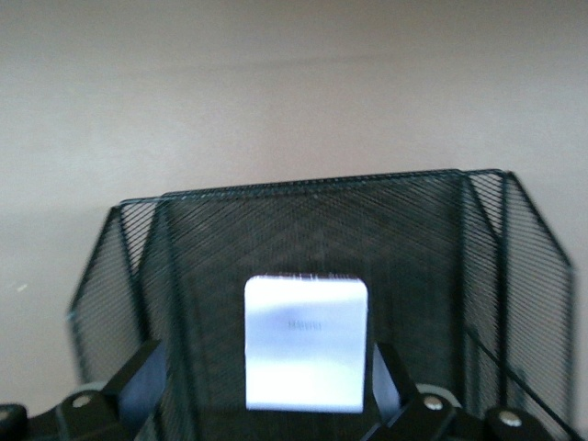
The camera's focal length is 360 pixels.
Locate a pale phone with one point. 306,342
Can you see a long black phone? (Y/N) N
